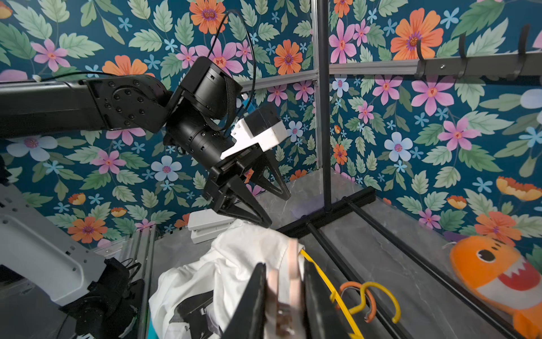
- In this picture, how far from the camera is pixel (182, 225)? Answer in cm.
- 73.5 cm
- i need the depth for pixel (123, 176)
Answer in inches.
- 23.4 in
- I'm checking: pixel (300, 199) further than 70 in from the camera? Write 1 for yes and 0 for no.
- 0
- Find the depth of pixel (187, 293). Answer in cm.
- 31.3 cm
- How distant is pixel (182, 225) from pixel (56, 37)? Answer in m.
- 0.591 m
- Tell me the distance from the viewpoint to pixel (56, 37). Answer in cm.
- 43.9 cm
